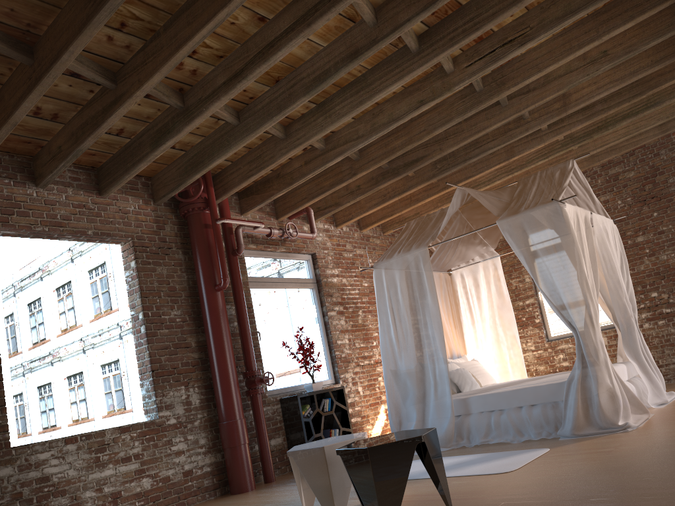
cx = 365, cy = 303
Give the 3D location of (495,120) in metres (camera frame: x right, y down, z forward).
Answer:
(1.38, -1.98, 6.27)

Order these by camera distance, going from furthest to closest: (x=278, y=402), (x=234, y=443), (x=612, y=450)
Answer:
1. (x=278, y=402)
2. (x=234, y=443)
3. (x=612, y=450)

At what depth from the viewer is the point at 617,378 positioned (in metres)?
5.22

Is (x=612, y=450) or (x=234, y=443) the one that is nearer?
(x=612, y=450)

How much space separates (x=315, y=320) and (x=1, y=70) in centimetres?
455

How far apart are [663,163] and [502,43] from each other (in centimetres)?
421

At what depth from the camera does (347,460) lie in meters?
3.32

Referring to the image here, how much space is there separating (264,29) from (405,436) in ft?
9.97

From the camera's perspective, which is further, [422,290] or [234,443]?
[422,290]

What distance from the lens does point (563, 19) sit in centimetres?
465

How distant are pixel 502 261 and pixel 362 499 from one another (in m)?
6.82

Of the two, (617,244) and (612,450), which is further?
(617,244)

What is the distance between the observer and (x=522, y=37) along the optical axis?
4.86 meters

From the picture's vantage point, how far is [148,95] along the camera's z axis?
15.4 ft

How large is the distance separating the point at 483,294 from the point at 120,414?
22332mm

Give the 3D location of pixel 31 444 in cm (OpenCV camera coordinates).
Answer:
(-267, 113, 465)

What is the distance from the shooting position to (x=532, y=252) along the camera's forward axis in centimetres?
553

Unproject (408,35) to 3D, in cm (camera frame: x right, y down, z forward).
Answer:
(32, -210, 455)

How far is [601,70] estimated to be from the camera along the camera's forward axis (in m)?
5.62

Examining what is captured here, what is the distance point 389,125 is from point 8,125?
321 centimetres

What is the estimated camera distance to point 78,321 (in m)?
27.9

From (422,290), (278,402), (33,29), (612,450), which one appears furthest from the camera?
(278,402)

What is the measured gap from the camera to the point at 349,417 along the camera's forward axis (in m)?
7.24
